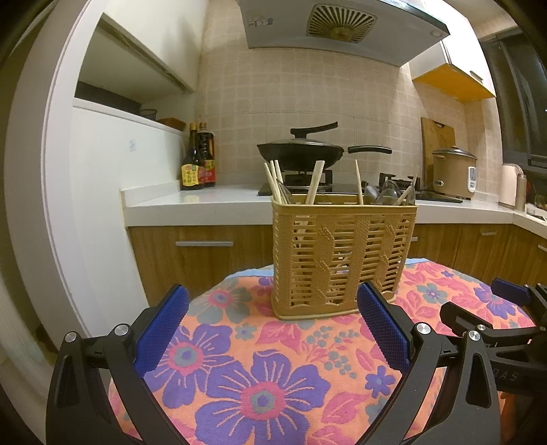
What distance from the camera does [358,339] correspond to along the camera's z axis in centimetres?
20.4

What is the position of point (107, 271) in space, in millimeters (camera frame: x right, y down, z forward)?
(-385, 104, 367)

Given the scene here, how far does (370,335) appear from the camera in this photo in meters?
0.21

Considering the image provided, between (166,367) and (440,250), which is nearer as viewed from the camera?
(166,367)

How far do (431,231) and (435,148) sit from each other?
0.84m

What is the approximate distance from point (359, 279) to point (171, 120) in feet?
2.97

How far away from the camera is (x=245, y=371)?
6.63 inches

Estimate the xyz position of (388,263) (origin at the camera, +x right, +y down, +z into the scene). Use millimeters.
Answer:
(152, 48, 244)

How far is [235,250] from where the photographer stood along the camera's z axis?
0.47 metres

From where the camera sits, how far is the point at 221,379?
0.512ft

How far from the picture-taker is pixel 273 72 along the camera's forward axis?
0.86 m

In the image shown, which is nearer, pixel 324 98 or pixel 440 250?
pixel 440 250

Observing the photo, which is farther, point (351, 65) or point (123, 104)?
point (351, 65)

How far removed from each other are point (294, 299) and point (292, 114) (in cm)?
94.0

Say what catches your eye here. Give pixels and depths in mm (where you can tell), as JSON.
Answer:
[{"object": "flowered tablecloth", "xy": [260, 377], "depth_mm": 163}, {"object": "kitchen counter", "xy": [205, 202], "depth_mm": 444}, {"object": "tan plastic utensil basket", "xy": [342, 257], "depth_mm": 225}, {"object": "rice cooker", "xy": [453, 171]}, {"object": "black wok", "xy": [301, 151], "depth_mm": 610}, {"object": "white cabinet wall", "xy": [103, 205], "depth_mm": 362}]

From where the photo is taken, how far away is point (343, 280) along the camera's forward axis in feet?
0.77

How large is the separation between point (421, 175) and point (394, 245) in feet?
3.61

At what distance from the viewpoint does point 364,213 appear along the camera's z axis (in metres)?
0.21
